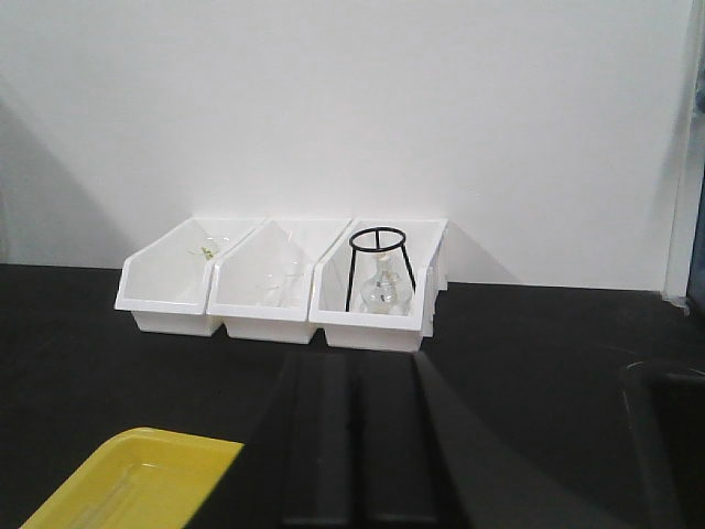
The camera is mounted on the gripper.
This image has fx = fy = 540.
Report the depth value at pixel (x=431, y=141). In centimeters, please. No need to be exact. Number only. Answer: 82
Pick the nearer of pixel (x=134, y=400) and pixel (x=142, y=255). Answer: pixel (x=134, y=400)
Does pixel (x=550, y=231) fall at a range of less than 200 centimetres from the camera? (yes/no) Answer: Yes.
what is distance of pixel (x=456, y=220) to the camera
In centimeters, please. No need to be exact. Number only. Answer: 86
